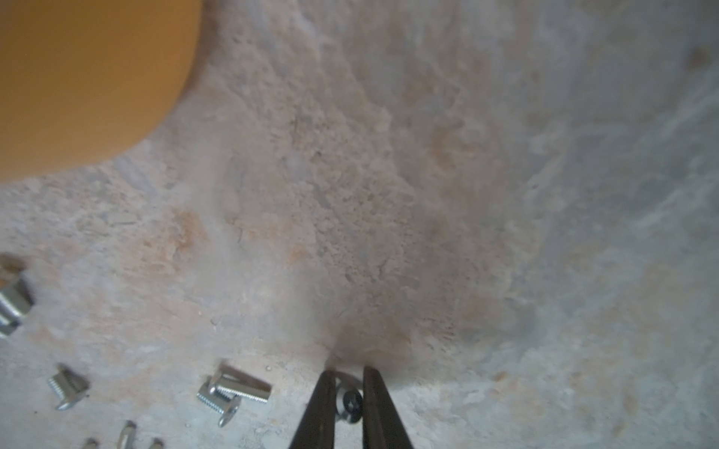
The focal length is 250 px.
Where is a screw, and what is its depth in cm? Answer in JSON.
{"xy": [225, 406], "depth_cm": 10.1}
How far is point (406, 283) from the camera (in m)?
0.08
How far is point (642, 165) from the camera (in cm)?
6.4
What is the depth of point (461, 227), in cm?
7.2
